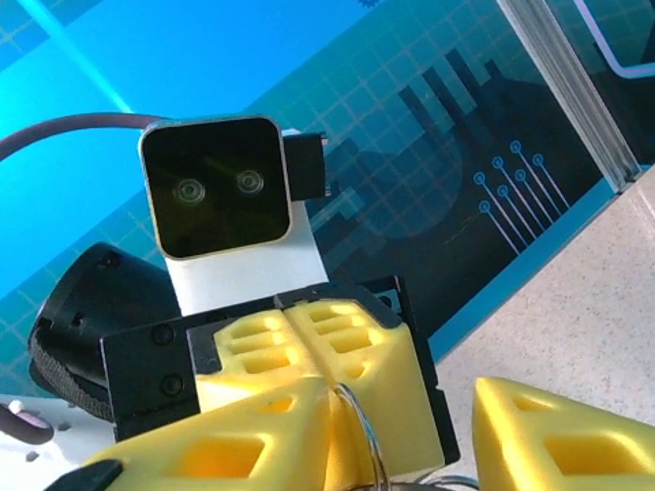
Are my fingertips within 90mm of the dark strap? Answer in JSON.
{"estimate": false}
